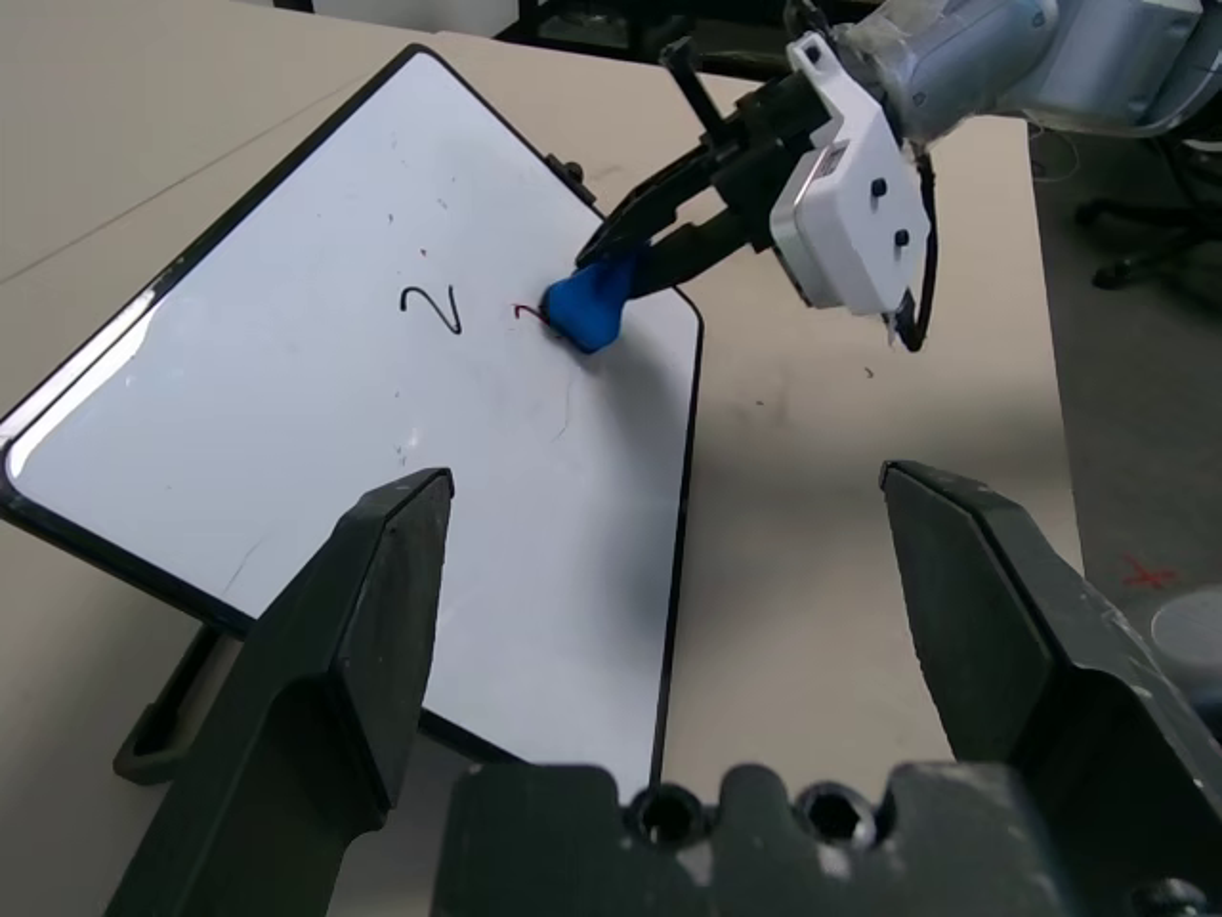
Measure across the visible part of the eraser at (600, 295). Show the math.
Physical size: about 3.0 cm
Endpoints: (557, 281), (624, 303)
Size in the image = sqrt((624 - 557)^2 + (303 - 281)^2) = 71 px
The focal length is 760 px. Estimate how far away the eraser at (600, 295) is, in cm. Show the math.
Depth = focal length * physical size / size in the image = 760 * 3.0 / 71 = 32.1 cm
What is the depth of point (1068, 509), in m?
0.338
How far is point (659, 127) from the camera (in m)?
0.619
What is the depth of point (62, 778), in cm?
22.6
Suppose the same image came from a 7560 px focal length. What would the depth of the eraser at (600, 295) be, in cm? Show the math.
Depth = focal length * physical size / size in the image = 7560 * 3.0 / 71 = 319.4 cm
